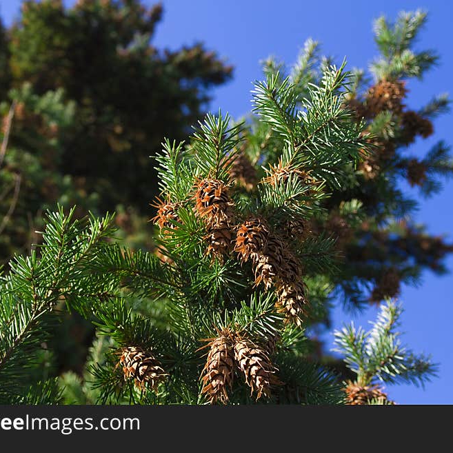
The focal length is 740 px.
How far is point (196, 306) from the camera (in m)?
0.769
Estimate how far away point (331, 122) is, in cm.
73.7
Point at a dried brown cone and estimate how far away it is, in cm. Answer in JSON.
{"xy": [219, 367], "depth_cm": 65.6}
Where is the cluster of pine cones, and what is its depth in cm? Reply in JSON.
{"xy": [247, 243], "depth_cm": 67.9}
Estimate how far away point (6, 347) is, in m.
0.712
